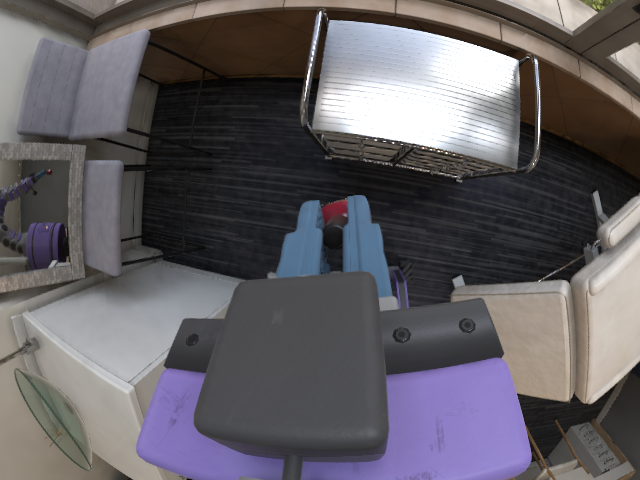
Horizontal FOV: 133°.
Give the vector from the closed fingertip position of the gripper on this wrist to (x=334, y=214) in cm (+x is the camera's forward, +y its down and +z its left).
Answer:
(1.0, -0.3, 0.1)

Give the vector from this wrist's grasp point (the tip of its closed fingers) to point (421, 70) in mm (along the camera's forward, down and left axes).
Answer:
(430, -426, -253)

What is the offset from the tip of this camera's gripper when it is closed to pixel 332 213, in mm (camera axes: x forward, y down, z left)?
(11, -4, 2)

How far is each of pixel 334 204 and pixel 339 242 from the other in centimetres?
4.5

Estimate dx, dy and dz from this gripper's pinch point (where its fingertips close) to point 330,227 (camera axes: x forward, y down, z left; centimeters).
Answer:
(-2.5, 0.6, 0.5)

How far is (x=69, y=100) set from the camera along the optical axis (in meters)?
0.64

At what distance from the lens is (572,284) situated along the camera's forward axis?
60.4 cm

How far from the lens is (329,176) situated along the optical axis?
1206mm

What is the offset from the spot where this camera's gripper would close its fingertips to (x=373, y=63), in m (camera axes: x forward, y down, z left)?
(0.445, -0.443, -0.128)

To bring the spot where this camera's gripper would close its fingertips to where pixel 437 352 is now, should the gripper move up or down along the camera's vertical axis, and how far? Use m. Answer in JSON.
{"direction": "down", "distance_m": 0.039}

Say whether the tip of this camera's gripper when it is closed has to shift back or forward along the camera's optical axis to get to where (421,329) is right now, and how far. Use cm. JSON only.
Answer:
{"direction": "back", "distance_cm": 9.3}

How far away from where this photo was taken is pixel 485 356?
0.05 m

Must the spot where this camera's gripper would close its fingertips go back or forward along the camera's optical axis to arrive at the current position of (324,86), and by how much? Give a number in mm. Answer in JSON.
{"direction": "forward", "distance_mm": 474}

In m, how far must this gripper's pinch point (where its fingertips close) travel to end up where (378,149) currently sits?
0.75

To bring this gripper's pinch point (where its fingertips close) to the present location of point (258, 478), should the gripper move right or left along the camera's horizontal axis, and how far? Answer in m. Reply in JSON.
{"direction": "left", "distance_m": 0.022}

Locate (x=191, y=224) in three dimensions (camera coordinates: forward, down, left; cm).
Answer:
(134.2, -8.1, 67.4)

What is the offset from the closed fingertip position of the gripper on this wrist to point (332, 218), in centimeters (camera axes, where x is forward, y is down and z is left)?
(-0.4, 0.0, 0.3)

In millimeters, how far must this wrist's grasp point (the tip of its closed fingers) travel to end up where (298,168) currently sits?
1112
